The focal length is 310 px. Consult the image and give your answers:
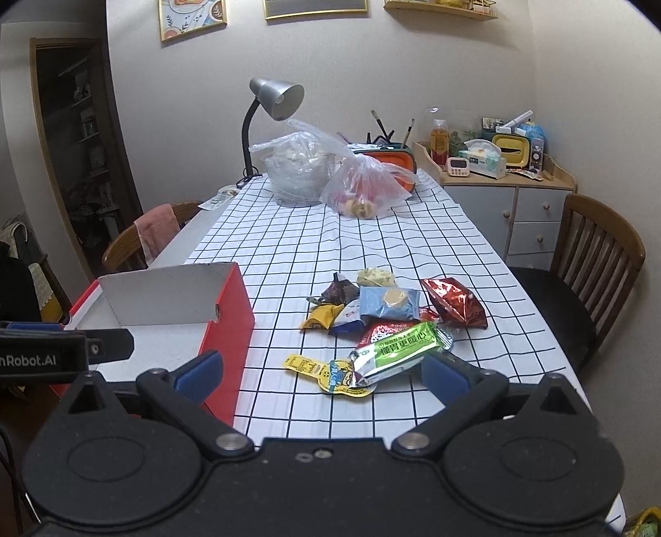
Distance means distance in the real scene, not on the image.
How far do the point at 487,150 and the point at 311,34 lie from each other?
77.5 centimetres

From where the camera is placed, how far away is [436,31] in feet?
2.75

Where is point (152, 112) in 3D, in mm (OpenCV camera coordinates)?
(-748, -728, 1022)

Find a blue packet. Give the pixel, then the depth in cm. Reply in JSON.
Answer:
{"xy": [388, 304], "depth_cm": 39.8}

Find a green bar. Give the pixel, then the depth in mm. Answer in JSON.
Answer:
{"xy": [397, 351], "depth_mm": 339}

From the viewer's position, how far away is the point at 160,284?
433mm

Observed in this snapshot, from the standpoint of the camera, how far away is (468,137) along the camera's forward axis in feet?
3.32

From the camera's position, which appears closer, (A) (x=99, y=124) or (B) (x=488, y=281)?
(B) (x=488, y=281)

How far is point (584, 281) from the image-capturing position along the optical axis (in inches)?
32.02

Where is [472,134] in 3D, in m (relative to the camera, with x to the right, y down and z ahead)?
(0.582, -0.585, 1.013)

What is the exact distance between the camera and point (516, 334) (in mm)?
379

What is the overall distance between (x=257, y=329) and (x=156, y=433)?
409 mm

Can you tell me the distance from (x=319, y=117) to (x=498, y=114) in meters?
0.76

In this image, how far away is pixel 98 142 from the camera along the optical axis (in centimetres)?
227.9

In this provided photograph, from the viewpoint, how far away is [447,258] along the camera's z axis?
563 mm

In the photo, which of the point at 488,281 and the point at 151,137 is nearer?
the point at 488,281

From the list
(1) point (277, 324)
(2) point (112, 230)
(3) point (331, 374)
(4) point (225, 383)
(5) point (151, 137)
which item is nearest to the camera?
(4) point (225, 383)

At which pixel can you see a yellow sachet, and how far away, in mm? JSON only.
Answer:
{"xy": [306, 366], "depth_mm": 374}

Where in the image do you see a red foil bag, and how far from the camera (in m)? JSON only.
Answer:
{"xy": [455, 304], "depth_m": 0.372}

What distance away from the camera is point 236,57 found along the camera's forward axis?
0.92 metres

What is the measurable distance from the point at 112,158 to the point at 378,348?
2.96 m

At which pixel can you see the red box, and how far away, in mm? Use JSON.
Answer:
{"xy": [229, 322], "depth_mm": 360}
